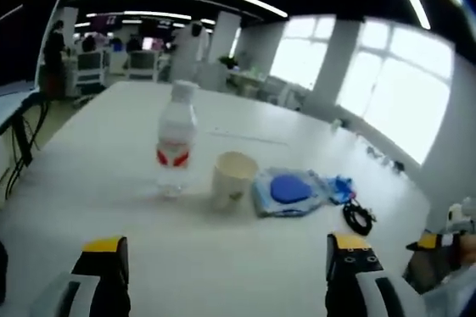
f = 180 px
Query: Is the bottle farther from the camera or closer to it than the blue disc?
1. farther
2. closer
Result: 2
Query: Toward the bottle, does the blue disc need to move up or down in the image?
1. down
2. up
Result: 2
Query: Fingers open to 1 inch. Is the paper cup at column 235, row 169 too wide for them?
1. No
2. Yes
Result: 2
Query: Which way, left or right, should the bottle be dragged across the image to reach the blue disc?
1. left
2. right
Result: 2
